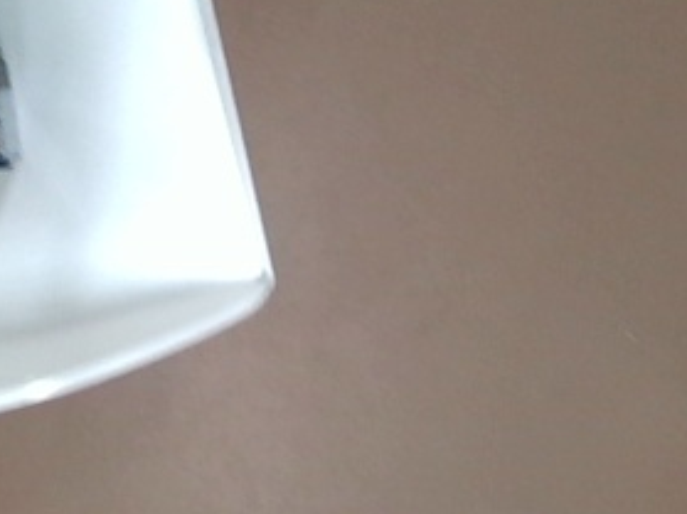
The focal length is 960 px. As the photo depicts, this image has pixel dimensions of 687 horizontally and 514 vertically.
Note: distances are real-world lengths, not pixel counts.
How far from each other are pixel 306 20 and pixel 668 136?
17.4cm

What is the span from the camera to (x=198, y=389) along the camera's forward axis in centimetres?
43.0

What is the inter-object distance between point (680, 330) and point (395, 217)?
14.6 cm

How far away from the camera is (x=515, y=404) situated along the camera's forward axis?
46.2 centimetres

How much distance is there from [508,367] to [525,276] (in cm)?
4.3

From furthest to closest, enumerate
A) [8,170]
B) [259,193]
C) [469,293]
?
1. [469,293]
2. [259,193]
3. [8,170]

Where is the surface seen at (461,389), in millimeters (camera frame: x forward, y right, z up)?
(456, 52, -60)

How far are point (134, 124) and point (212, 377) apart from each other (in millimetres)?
137

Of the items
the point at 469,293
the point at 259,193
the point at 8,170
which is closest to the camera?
the point at 8,170

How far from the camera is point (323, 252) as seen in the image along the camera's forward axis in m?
0.432

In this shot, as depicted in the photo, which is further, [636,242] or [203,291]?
[636,242]

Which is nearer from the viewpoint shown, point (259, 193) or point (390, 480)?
point (259, 193)

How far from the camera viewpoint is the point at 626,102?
450 mm

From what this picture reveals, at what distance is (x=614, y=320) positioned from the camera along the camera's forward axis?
466 millimetres

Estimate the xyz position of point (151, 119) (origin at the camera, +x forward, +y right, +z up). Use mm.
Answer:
(344, -71, 51)

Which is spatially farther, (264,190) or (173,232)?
(264,190)

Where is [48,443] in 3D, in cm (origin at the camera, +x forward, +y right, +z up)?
(42.0, -13.3, -8.5)

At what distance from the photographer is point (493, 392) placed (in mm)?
459

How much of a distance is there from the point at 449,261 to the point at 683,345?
0.391ft

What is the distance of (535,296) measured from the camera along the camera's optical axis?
45.6cm

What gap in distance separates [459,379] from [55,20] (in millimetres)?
244

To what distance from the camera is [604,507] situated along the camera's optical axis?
480mm

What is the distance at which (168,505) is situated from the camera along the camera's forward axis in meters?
0.436
